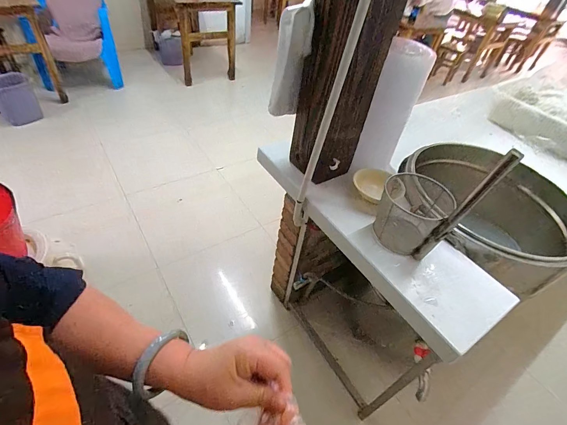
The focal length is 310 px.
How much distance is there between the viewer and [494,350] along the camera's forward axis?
150.6cm

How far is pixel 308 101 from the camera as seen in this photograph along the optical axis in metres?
0.879

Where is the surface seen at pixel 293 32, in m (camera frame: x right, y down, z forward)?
(0.025, -0.431, 0.743)

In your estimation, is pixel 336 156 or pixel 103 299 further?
pixel 336 156

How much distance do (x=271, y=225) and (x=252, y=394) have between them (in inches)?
64.29

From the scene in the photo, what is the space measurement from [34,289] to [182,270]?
5.078ft

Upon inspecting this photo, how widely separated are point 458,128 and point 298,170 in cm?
89.0

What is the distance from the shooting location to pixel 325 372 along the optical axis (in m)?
1.396

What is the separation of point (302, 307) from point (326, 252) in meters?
0.325

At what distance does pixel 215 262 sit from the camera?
1.833m

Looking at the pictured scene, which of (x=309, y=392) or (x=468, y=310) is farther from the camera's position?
(x=309, y=392)

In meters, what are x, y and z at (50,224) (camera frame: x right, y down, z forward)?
(-1.206, 0.060, 1.602)

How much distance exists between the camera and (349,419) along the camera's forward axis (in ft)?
4.187

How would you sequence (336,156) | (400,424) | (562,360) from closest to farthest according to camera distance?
(336,156) → (400,424) → (562,360)

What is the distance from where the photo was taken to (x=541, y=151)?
1293 mm

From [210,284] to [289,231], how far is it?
83.1 centimetres

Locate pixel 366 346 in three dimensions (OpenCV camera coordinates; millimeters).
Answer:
(366, 587, 1359)

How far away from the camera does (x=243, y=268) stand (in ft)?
6.147

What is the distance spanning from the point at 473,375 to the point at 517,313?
0.426m

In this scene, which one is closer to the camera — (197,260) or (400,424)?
(400,424)

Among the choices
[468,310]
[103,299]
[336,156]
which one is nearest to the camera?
[103,299]

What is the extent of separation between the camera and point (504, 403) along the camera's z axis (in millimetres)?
1343

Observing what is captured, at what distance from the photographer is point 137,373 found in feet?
1.017
